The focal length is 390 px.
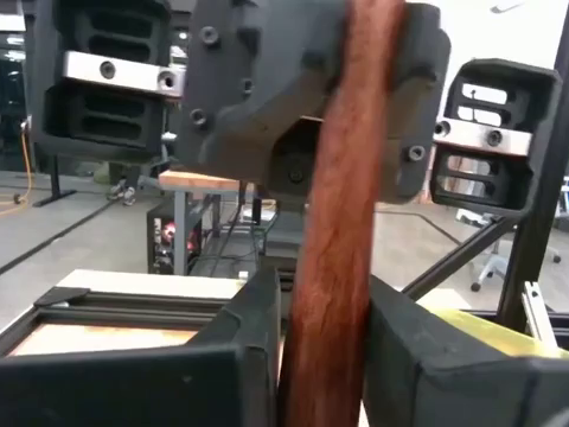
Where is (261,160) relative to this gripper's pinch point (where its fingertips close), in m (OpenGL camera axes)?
(-0.018, 0.037, -0.015)

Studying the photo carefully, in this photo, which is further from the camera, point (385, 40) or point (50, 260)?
point (50, 260)

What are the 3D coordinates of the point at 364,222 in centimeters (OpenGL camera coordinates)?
(1.6, -0.2, -7.7)

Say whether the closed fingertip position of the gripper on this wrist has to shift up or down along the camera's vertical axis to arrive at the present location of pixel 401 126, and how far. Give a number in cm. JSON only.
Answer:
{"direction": "up", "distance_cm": 3.9}

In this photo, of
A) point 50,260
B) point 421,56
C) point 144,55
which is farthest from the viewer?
point 50,260

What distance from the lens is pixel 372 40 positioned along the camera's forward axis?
0.071 meters

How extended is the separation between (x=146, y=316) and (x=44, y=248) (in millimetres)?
2766

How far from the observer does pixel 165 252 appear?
7.782 ft

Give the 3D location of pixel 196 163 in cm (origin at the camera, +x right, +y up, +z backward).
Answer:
(-3.0, 1.7, -13.0)

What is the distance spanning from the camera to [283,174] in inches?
5.17

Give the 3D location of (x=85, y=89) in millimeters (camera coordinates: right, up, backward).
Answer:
(-73, 45, -140)

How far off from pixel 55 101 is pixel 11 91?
528.4 cm

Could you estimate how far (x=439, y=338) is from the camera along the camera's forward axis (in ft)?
0.212

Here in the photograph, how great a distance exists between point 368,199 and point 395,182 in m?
0.053

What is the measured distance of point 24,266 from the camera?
2.552 m

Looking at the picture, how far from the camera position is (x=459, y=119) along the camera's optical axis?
15.4 cm

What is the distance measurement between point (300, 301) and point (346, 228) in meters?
0.018

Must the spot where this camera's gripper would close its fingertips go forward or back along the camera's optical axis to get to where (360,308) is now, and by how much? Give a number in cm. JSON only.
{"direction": "back", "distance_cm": 3.0}

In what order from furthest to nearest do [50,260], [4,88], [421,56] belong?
[4,88] → [50,260] → [421,56]

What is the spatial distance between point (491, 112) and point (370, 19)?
109 millimetres

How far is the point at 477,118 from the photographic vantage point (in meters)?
0.155

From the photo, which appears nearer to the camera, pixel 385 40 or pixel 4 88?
pixel 385 40

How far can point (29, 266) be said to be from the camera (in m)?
2.558

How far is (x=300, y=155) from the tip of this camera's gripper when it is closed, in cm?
4.5

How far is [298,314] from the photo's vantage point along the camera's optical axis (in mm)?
79

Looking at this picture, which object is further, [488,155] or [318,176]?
[488,155]

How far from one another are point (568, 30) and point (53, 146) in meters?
0.625
